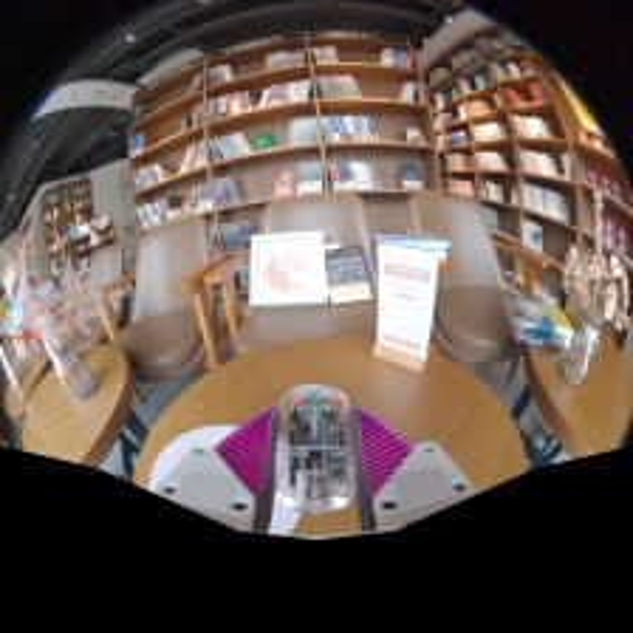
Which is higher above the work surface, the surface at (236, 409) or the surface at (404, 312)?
surface at (404, 312)
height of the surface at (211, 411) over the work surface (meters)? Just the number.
0.000
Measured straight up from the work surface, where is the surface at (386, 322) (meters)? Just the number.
0.072
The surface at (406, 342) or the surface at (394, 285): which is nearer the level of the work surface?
surface at (406, 342)
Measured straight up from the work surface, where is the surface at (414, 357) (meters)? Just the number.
0.018
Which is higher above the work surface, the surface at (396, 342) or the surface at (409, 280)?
surface at (409, 280)
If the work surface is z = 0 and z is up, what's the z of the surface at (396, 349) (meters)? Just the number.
0.021
